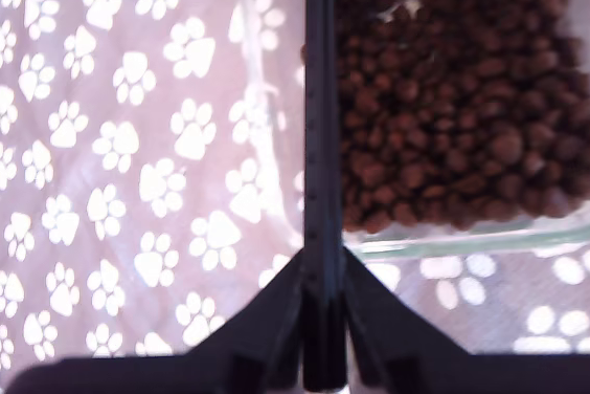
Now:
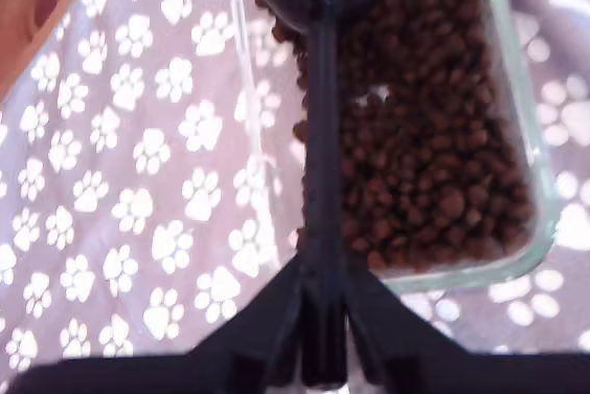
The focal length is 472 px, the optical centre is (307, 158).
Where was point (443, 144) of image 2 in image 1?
[492, 69]
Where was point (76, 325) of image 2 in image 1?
[63, 269]
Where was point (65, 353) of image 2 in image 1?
[53, 299]
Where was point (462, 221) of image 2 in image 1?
[519, 168]
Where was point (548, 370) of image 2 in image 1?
on the gripper
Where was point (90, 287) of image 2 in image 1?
[75, 230]
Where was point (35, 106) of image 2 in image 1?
[0, 25]
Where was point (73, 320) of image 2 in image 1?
[59, 264]
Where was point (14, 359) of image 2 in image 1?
[0, 303]
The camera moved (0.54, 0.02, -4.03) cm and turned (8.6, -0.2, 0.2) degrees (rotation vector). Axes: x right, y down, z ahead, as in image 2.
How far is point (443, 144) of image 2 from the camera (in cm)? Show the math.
In image 1: (492, 69)
Lens distortion: small
Corrected for the turn = (492, 69) rotated by (-8.6, 0.2, -0.2) degrees = (491, 140)
Shift in x = 491 − 443 = 48 px
Pixels from centre = 491 − 307 = 184 px
Depth = (focal length × move right − pixels from centre × move ahead) / shift = (472 × 0.54 − 184 × (-4.03)) / 48 = (254.88 − (-741.52)) / 48 = 996.4 / 48 = 20.8 cm
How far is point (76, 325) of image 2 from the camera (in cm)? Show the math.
In image 1: (63, 269)
Lens distortion: small
Corrected for the turn = (63, 269) rotated by (-8.6, 0.2, -0.2) degrees = (54, 348)
Shift in y = 348 − 325 = 23 px
Pixels from centre = 348 − 158 = 190 px
Depth = (focal length × move down − pixels from centre × move ahead) / shift = (472 × 0.02 − 190 × (-4.03)) / 23 = (9.44 − (-765.7)) / 23 = 775.14 / 23 = 33.7 cm
